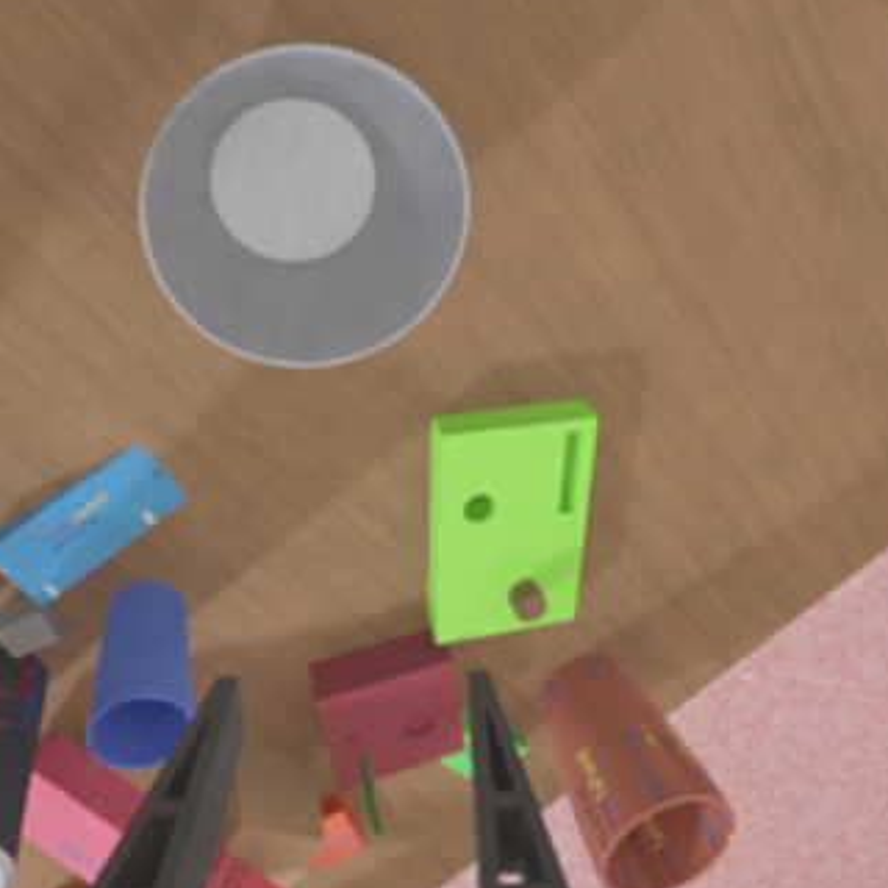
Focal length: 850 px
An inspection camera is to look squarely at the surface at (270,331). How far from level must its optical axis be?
20 degrees.
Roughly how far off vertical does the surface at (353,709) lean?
89 degrees.
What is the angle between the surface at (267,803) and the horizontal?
90 degrees.
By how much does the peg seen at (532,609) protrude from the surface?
0.6 in.
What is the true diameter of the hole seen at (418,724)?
0.9 in.
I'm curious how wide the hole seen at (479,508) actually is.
0.9 in.
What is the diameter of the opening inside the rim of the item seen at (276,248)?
5.5 in.
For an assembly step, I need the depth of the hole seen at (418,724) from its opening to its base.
0.2 in.
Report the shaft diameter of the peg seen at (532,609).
0.9 in.
